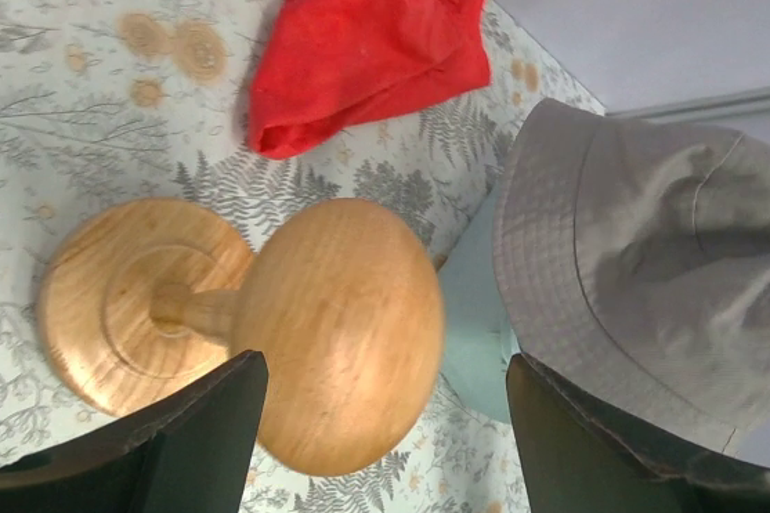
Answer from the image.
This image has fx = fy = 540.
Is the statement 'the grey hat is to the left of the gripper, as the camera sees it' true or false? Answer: false
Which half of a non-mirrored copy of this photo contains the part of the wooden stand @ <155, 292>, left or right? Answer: left
